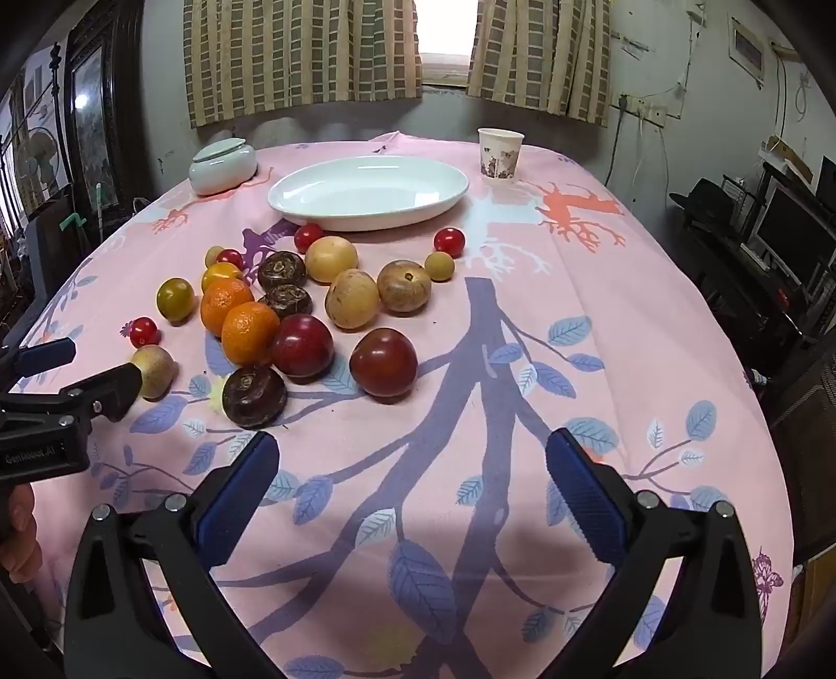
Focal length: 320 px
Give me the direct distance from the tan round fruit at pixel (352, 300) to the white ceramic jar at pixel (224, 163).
Close to 0.465 m.
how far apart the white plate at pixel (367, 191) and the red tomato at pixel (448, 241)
Estimated: 0.190 m.
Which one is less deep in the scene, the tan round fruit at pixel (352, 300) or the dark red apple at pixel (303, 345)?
The dark red apple is closer to the camera.
